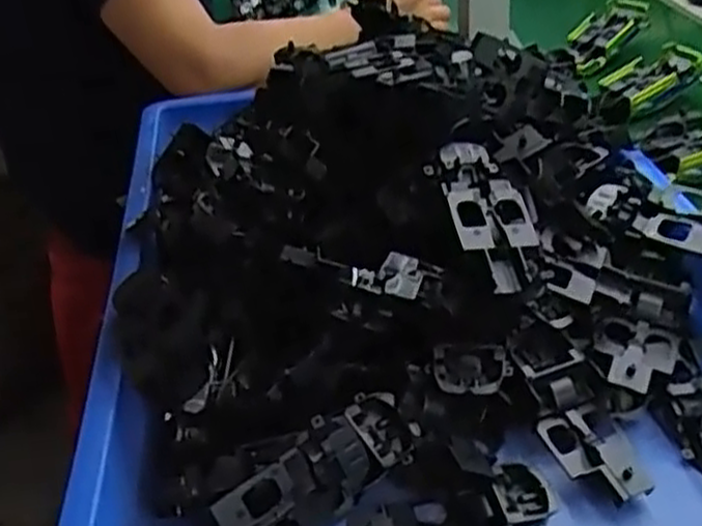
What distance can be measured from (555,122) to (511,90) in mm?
39

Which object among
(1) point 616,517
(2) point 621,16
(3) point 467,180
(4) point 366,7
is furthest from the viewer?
(2) point 621,16

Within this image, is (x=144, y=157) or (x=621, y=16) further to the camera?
(x=621, y=16)

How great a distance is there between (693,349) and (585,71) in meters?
0.54

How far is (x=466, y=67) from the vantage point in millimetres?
513

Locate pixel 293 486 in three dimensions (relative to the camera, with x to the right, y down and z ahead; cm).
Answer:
(-2.6, 10.3, 37.9)

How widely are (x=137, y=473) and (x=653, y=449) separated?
0.28 m

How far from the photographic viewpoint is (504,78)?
56.1 cm

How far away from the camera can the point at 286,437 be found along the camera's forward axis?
401mm

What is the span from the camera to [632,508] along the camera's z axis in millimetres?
421

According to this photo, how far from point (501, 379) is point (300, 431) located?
0.11 metres

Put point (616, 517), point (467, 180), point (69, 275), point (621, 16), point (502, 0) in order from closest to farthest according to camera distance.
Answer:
point (616, 517), point (467, 180), point (502, 0), point (621, 16), point (69, 275)

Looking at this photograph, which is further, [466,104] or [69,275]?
[69,275]

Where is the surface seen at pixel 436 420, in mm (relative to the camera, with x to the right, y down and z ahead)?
(46, 86, 451)

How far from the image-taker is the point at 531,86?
0.56 m

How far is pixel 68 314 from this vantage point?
117.5 centimetres

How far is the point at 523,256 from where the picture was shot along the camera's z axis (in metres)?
0.44

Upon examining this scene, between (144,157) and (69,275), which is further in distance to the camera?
(69,275)

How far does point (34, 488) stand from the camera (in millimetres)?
1574

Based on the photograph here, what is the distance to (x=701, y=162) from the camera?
69.5 cm

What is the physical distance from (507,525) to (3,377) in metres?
1.33

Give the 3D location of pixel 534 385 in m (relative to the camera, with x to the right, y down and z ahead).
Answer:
(0.099, 0.066, 0.446)

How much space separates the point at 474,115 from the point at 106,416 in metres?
0.28
